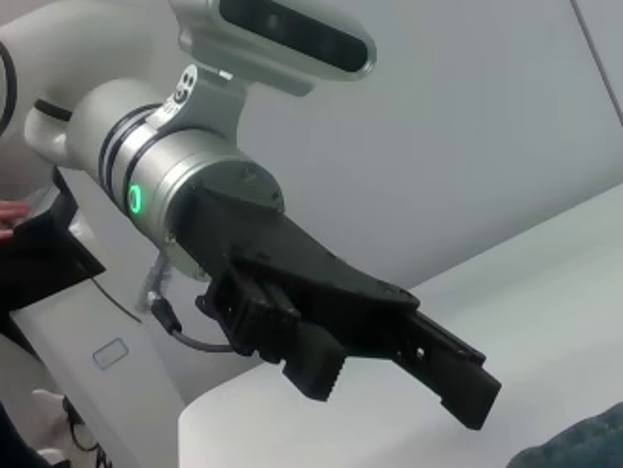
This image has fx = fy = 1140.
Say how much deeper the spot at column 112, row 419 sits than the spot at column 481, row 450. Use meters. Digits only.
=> 1.564
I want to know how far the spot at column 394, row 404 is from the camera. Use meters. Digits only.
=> 0.665
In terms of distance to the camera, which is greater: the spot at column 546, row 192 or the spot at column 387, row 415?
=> spot at column 546, row 192
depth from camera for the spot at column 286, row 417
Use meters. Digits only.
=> 0.725
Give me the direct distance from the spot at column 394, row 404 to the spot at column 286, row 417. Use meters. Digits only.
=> 0.088
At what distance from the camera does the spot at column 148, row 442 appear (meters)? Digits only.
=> 2.147
